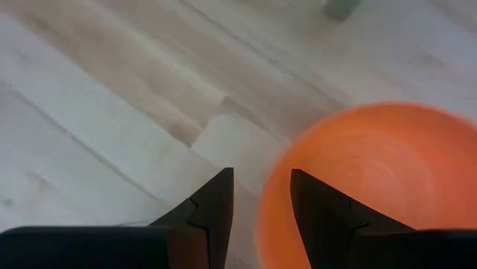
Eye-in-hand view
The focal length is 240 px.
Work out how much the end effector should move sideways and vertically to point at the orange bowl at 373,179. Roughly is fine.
Right 7 centimeters and down 2 centimeters
